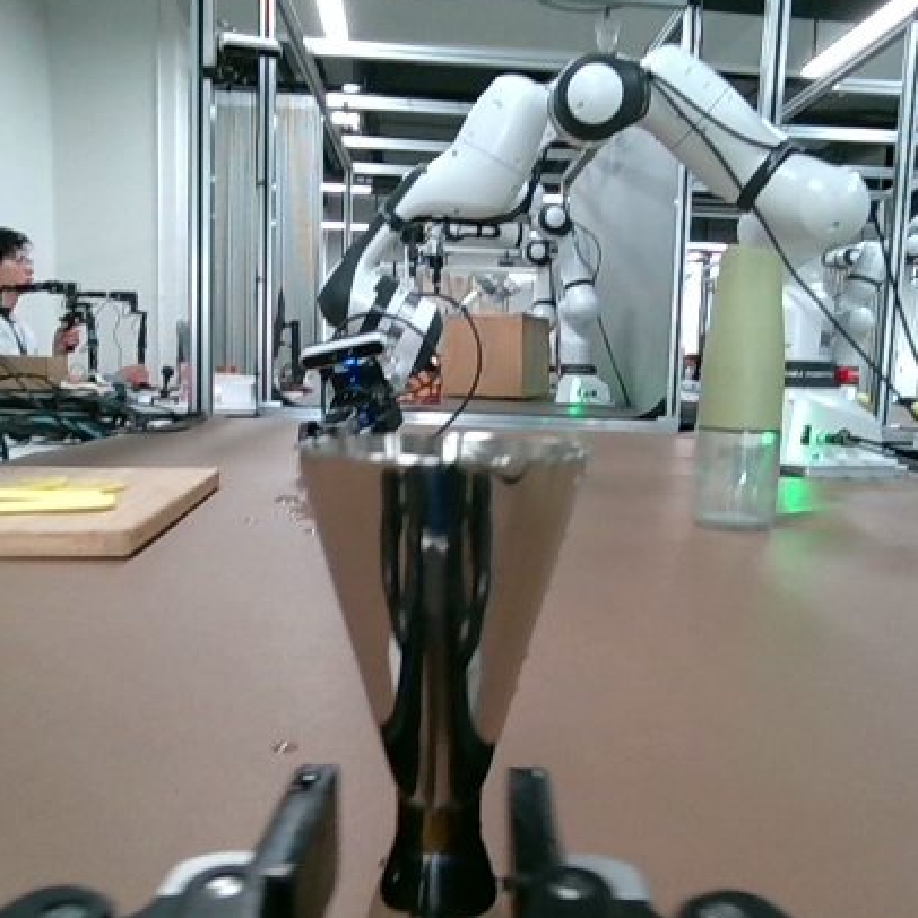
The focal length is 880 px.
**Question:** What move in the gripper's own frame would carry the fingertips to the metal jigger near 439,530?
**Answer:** Right: 0.6 cm, up: 6.0 cm, back: 3.9 cm

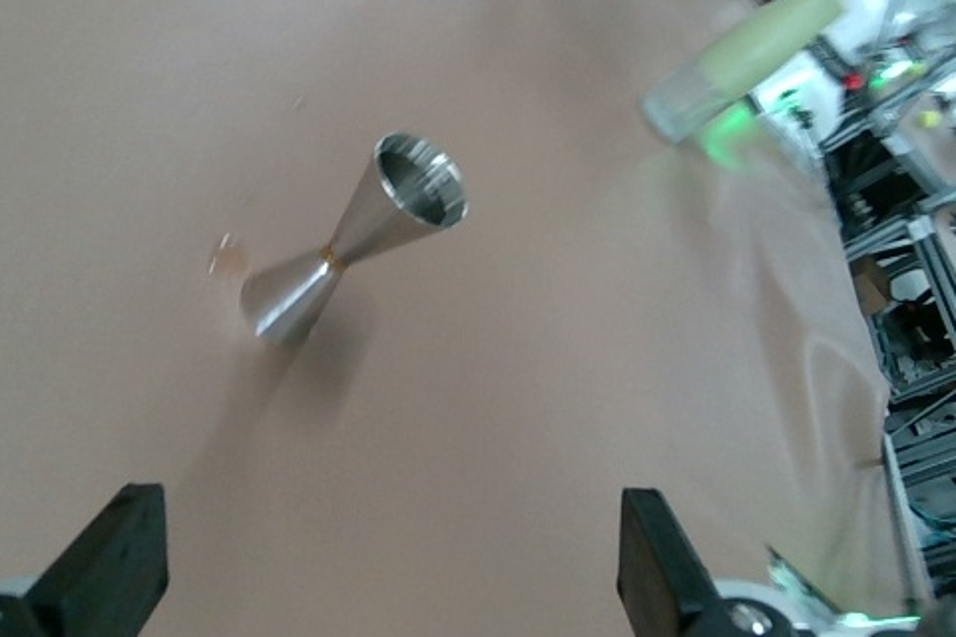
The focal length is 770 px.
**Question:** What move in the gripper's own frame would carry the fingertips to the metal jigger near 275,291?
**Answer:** Left: 7.0 cm, up: 0.6 cm, forward: 20.1 cm

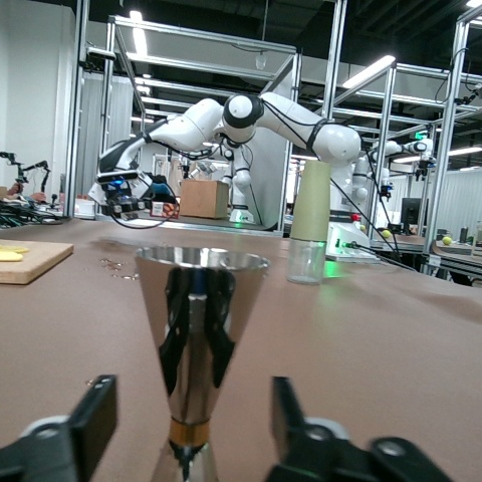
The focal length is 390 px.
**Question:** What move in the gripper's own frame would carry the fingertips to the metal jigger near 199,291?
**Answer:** Right: 0.5 cm, up: 5.3 cm, back: 4.5 cm

